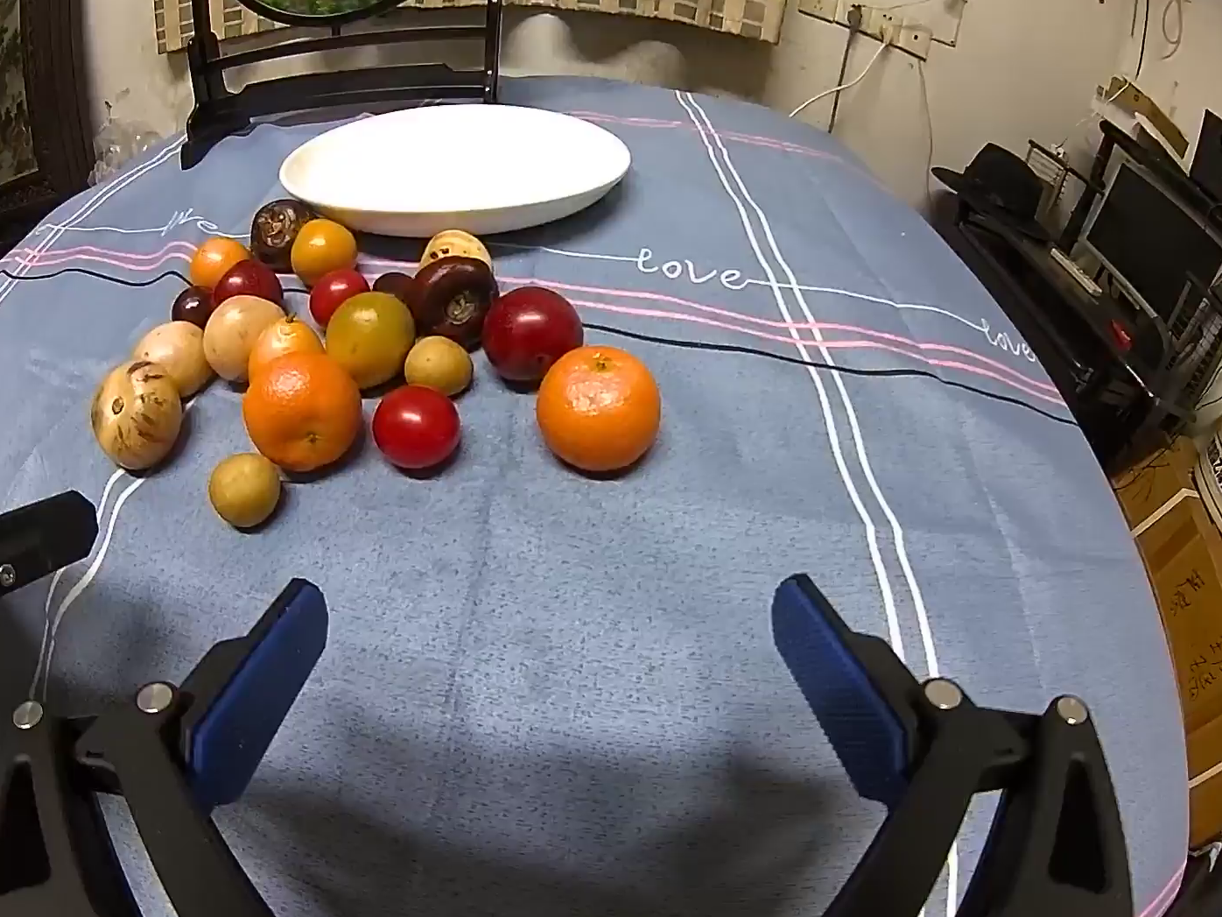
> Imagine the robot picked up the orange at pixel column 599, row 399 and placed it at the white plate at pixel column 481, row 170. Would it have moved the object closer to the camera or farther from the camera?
Farther
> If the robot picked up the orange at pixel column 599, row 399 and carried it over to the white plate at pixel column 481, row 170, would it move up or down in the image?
Up
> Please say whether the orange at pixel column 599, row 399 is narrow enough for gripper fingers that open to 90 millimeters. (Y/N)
Y
